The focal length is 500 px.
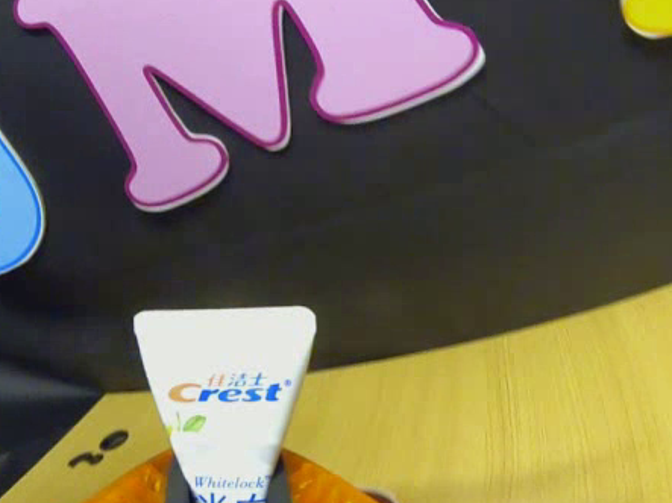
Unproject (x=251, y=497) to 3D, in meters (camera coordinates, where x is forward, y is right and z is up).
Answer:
(0.111, -0.018, -0.073)

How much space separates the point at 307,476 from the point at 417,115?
351mm

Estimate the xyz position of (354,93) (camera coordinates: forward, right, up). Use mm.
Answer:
(392, 20, 150)

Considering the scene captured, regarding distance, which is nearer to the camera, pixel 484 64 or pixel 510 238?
pixel 484 64

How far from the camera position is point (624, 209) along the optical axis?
1.409 feet

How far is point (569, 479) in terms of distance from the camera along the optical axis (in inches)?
13.06

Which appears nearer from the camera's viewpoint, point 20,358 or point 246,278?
point 246,278

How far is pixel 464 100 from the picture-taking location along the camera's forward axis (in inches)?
15.24

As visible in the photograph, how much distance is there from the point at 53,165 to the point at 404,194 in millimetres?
368

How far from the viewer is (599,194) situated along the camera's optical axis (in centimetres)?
42.4

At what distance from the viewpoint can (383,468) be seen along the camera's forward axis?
0.442 meters

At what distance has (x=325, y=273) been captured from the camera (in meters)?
0.519

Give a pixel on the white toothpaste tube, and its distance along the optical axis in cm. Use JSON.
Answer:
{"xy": [225, 402], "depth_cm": 11.2}

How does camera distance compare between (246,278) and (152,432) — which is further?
(152,432)

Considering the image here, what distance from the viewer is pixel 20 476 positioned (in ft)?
2.542

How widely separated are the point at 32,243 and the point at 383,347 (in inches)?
18.21

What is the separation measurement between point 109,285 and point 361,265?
313mm

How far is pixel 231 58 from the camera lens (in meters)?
0.379
